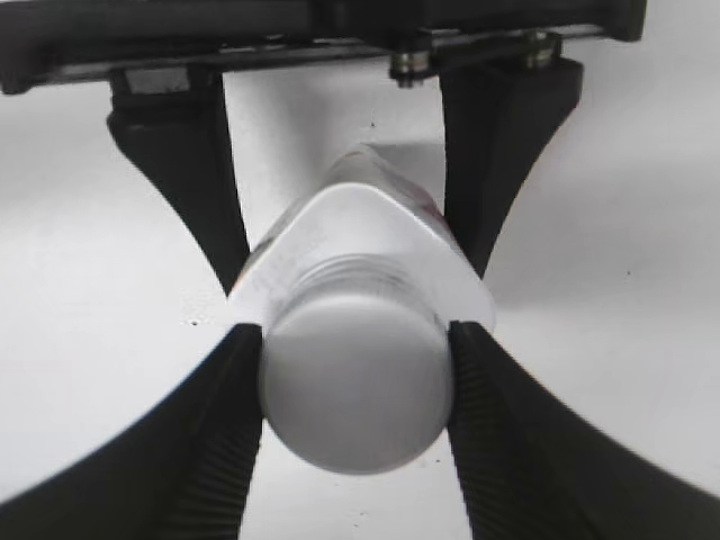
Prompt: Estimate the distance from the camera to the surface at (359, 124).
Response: 8.6 inches

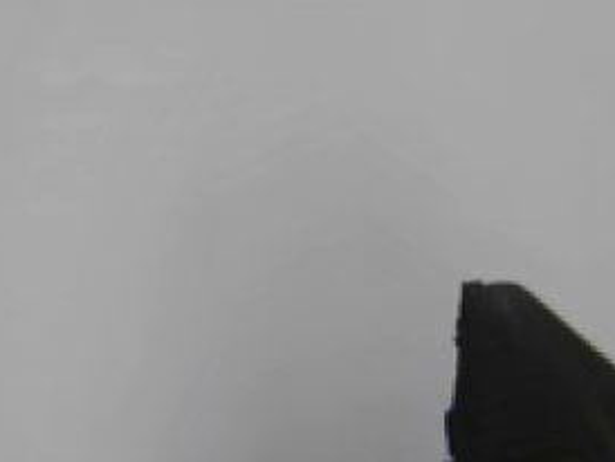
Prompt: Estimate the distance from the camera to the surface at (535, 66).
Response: 18.4 inches

